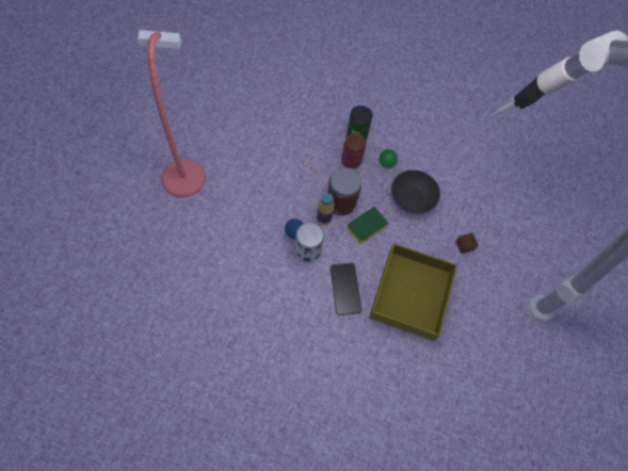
Range to the spot at pixel [335, 289]?
[A] 2.11 meters [B] 0.83 meters [C] 0.52 meters [D] 1.32 meters
[D] 1.32 meters
How far away from the viewer does the sponge near [367, 225] sit?
[A] 1.38 meters [B] 2.05 meters
[A] 1.38 meters
Say the depth of the bottle near [325, 209].
[A] 3.89 meters [B] 1.32 meters [C] 2.72 meters [D] 1.89 meters
[B] 1.32 meters
Range to the jar near [344, 191]?
[A] 2.86 meters [B] 1.31 meters [C] 0.60 meters [D] 6.25 meters
[B] 1.31 meters
